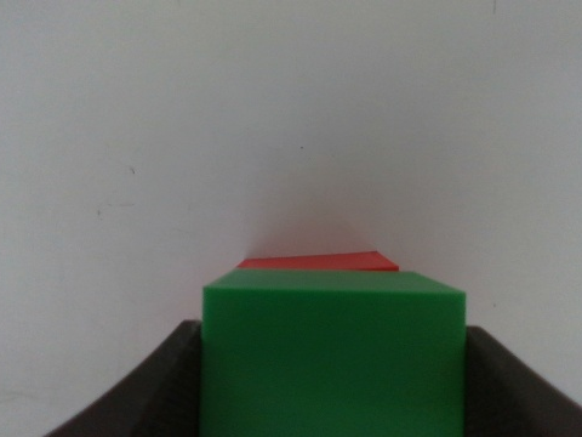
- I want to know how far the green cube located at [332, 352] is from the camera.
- 10.9 centimeters from the camera.
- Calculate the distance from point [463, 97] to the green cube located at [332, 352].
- Close to 12.6 centimeters.
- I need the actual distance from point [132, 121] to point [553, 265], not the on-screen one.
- Roughly 16.1 centimeters.
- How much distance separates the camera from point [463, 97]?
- Somewhere near 19.8 centimeters.
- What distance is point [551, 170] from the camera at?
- It's roughly 19.9 centimeters from the lens.
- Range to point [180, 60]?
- 19.8 centimeters, roughly.
